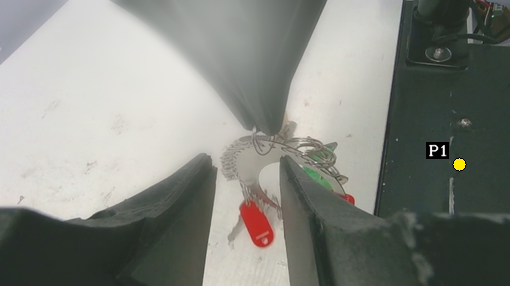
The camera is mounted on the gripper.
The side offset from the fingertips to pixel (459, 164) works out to 215 mm right.
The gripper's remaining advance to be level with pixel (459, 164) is 82 mm.
